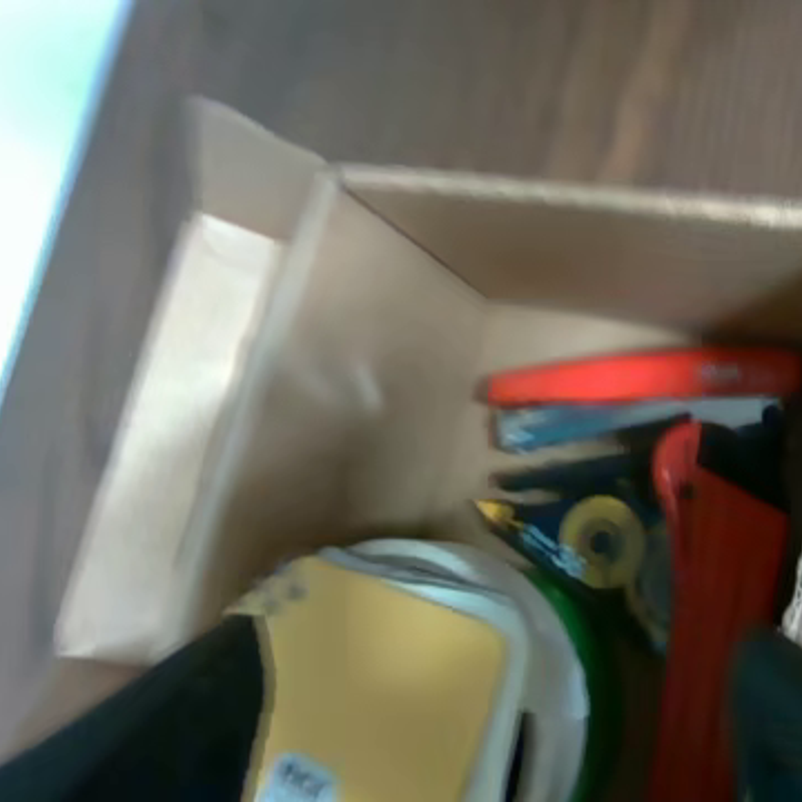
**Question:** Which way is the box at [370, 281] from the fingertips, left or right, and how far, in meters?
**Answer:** About 0.037 m to the left.

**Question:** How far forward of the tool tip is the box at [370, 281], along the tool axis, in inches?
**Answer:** Looks like 5.6 in.

